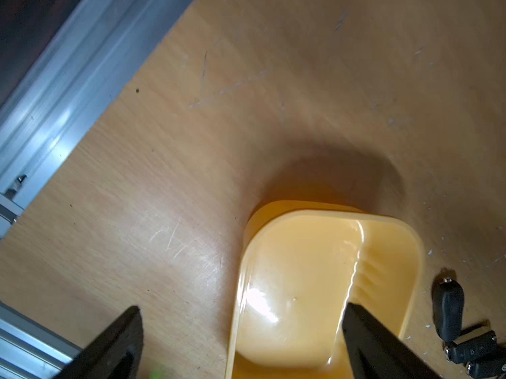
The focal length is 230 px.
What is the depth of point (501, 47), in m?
0.235
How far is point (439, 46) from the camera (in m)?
0.228
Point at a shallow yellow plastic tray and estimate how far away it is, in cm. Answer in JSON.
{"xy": [327, 254], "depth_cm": 26.6}
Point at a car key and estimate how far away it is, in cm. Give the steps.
Position in the image: (448, 291)
Endpoints: (448, 277), (448, 341)
Size in pixels = 341 - 277 = 64 px
Physical size: about 8.5 cm
Distance = focal length * physical size / size in pixels = 230 * 8.5 / 64 = 30.5 cm
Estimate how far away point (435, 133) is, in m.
0.249
